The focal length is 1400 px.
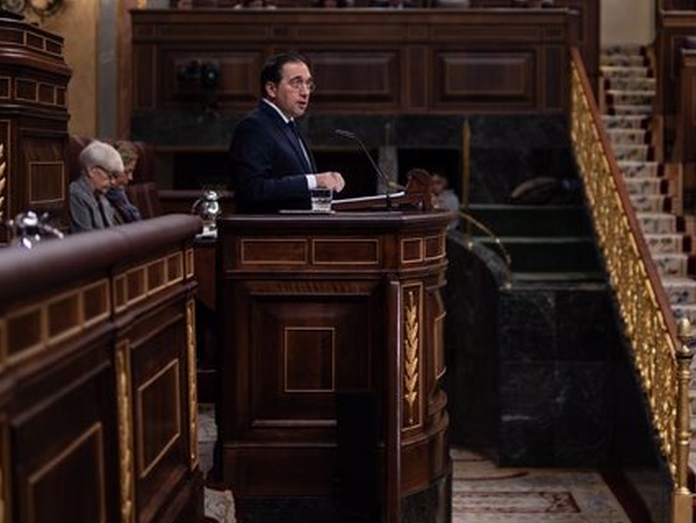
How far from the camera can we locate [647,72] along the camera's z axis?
10.4 m

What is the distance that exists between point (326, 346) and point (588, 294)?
13.0 feet

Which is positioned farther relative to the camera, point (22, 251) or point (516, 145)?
point (516, 145)

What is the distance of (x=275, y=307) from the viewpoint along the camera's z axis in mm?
3945

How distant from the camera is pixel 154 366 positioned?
2786 mm

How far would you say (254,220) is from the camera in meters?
3.88

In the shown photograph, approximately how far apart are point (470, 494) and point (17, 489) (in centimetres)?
551

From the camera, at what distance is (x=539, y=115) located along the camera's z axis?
9.34 m

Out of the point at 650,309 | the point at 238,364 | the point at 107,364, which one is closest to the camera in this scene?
the point at 107,364

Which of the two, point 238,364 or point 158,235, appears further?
point 238,364

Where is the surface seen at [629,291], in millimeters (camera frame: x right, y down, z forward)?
(1419, 148, 7068)

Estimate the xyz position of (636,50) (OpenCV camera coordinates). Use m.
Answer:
(2.52, -1.85, 12.23)

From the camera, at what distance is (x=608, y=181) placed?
7.55 m

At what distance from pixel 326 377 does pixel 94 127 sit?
651cm

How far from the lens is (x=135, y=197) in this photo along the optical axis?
21.8 ft

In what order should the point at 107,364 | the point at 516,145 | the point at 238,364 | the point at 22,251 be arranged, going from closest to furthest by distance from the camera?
1. the point at 22,251
2. the point at 107,364
3. the point at 238,364
4. the point at 516,145

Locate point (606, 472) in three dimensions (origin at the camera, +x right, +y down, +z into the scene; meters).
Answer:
(1.41, 1.15, 7.67)

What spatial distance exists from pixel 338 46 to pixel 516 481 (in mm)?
3375

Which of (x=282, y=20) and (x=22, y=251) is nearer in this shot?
(x=22, y=251)

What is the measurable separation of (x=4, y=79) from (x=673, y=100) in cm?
561

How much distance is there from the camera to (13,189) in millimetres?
4461

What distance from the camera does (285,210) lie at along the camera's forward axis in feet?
13.5

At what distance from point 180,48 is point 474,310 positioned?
2830 mm
